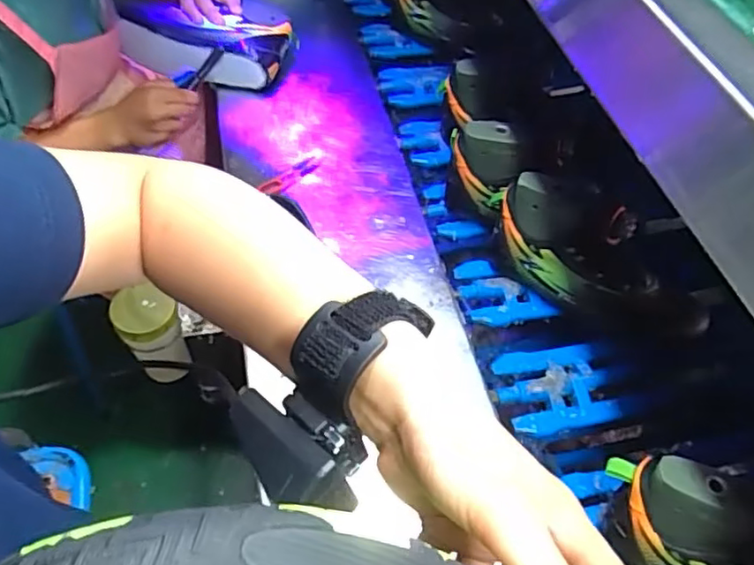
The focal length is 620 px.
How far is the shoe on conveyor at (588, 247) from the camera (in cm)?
70.5
